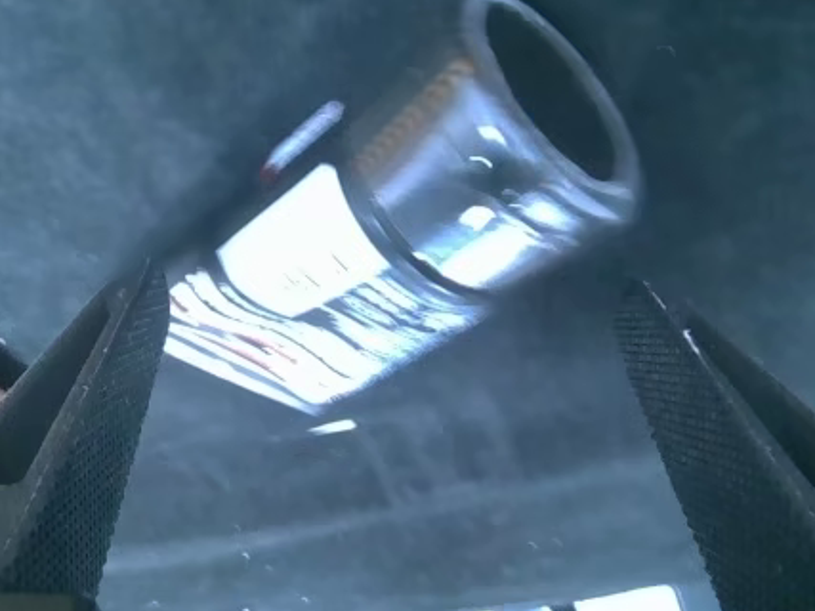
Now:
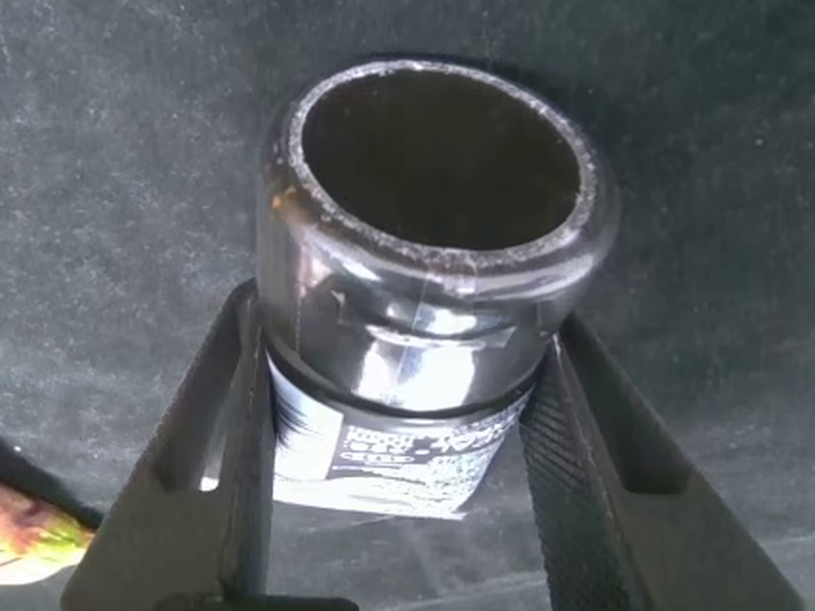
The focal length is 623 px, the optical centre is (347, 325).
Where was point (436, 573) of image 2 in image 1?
[390, 484]
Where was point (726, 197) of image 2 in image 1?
[631, 94]
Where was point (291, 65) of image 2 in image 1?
out of view
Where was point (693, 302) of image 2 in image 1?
hidden
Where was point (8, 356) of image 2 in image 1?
out of view
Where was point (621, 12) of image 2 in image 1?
out of view
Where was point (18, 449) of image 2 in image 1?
out of view
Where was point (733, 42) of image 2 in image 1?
out of view
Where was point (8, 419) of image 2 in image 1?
out of view
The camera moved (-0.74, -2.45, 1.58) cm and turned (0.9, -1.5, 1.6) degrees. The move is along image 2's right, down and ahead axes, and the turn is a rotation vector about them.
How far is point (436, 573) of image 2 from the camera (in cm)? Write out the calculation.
Same point in image 1: (390, 484)
Lens distortion: small
Corrected for the turn = (390, 484) rotated by (-0.9, 1.5, -1.6) degrees = (411, 493)
Disparity in y = 493 - 573 = -80 px
Pixels from centre = 493 - 325 = 168 px
Depth = (focal length * move down - pixels from centre * move ahead) / disparity = (623 * (-2.45) - 168 * 1.58) / (-80) = (-1526.35 - 265.44) / (-80) = -1791.79 / (-80) = 22.4 cm
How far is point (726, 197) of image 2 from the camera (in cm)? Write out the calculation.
Same point in image 1: (631, 94)
Lens distortion: small
Corrected for the turn = (631, 94) rotated by (-0.9, 1.5, -1.6) degrees = (643, 94)
Disparity in y = 94 - 197 = -103 px
Pixels from centre = 94 - 325 = -231 px
Depth = (focal length * move down - pixels from centre * move ahead) / disparity = (623 * (-2.45) - (-231) * 1.58) / (-103) = (-1526.35 - (-364.98)) / (-103) = -1161.37 / (-103) = 11.3 cm
